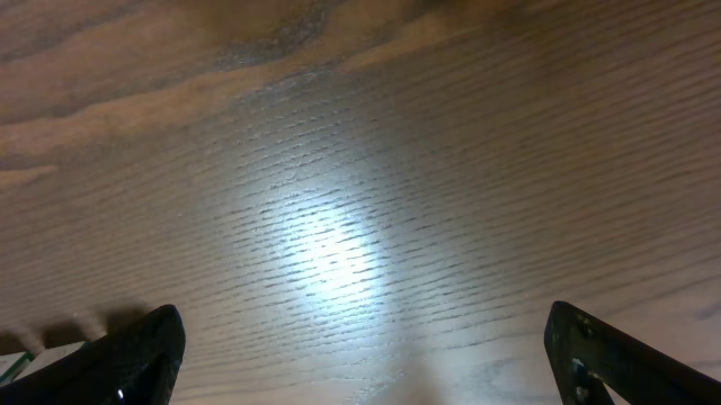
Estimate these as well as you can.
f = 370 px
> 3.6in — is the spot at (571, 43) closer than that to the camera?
no
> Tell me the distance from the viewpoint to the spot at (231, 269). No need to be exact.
roughly 8in
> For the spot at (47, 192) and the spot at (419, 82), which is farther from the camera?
the spot at (47, 192)
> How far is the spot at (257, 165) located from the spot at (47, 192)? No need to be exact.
roughly 4in
